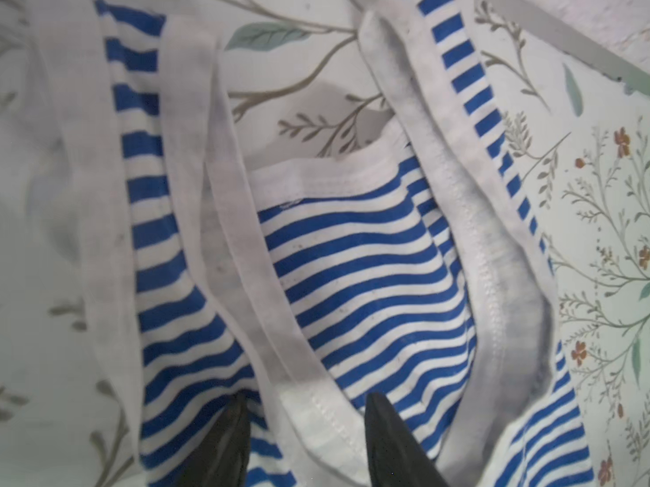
Calculate the distance from point 446,46 to the striped cloth near 348,262. Give it in cm. No need to be exact. Tell me briefly.
9 cm

Camera-to-striped cloth near 348,262 range, in cm? No need to be exact. Answer in a sentence.
It's about 11 cm away.

What depth would a depth sensor at the camera report for point 507,371, in cm? No need to be exact. Tell me briefly.
14 cm or so.

Checking: how far is point 59,288 from my camera right now, in cm? No need to be exact. Tell me briefly.
Maybe 8 cm.

